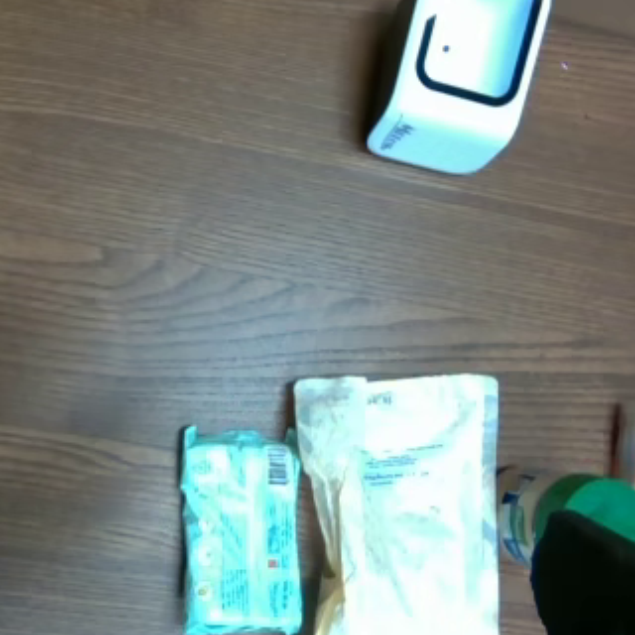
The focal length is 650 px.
Query: Aligning with the white barcode scanner. Lateral correction? Vertical correction, in centimeters? Round it.
Result: Move 16 centimetres to the right and 6 centimetres up to align with the white barcode scanner.
Query: By how much should the gripper move forward to bring its tips level with the white barcode scanner, in centimeters? Round it.
Result: Still 38 centimetres.
Query: Project the fingertip-to-teal packet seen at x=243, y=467 vector onto the approach axis: how long is it, in centimeters? Round it.
Result: 25 centimetres from the fingertips.
Query: Does the teal packet lie on the left-hand or right-hand side of the gripper?
Result: I'm going with right.
